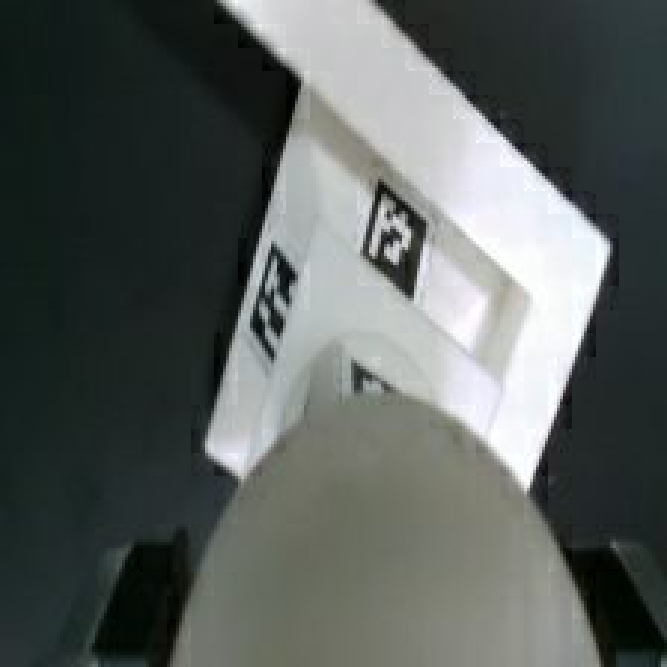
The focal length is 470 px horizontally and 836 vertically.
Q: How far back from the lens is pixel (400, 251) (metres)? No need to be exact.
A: Approximately 0.17 metres
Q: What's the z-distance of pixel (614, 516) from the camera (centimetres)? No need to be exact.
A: Approximately 21 centimetres
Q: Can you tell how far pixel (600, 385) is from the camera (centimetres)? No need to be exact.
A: Approximately 20 centimetres
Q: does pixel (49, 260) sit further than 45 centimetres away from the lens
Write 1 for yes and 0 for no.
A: 0
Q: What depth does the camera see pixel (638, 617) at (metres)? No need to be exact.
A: Approximately 0.08 metres
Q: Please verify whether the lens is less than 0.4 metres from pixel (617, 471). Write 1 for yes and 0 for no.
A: 1
